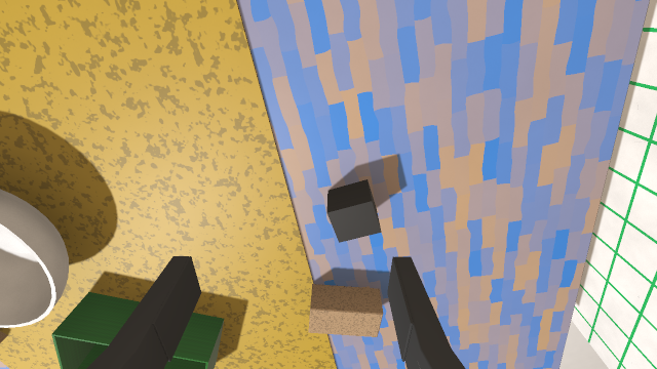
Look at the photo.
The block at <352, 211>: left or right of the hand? right
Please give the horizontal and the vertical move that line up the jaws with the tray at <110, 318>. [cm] left 19.2 centimeters and down 17.6 centimeters
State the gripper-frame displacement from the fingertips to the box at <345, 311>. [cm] right 2.6 centimeters, down 15.3 centimeters and forward 10.6 centimeters
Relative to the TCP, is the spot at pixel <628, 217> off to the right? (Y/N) Y
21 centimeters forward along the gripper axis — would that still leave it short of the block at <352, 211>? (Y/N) N
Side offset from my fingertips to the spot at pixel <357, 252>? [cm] right 3.8 centimeters
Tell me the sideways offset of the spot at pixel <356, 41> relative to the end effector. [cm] right 2.9 centimeters
